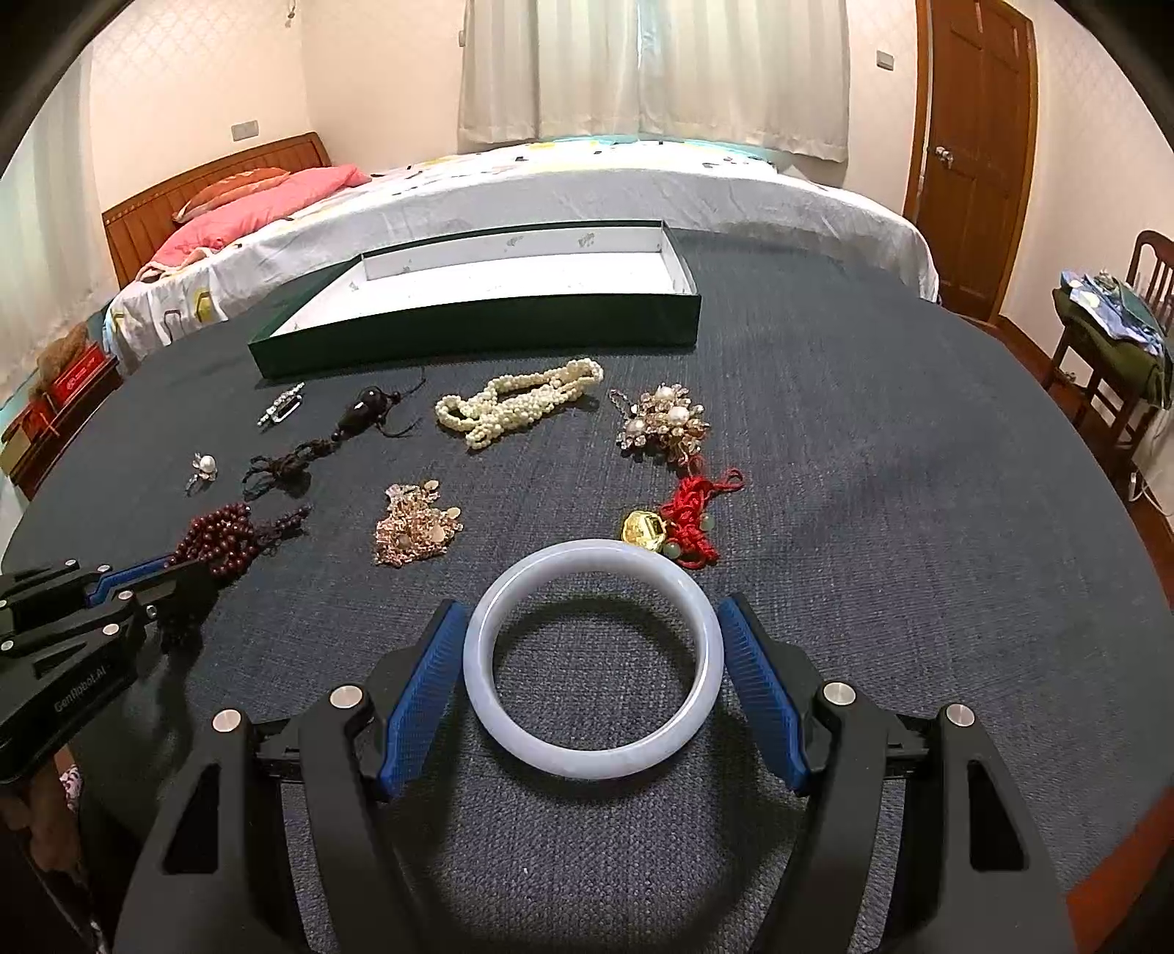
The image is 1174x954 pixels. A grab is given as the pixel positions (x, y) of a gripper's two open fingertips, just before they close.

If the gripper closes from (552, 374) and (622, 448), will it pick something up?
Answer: No

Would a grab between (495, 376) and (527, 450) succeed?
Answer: Yes

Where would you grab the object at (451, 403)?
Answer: [[495, 374], [550, 443]]

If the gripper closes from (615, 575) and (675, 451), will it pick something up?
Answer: No

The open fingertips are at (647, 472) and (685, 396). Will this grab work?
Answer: Yes

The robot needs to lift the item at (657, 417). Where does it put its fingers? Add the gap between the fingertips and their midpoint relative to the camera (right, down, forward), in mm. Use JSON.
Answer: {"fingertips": [[639, 492], [694, 385]], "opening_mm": 83, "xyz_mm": [35, -27, 198]}

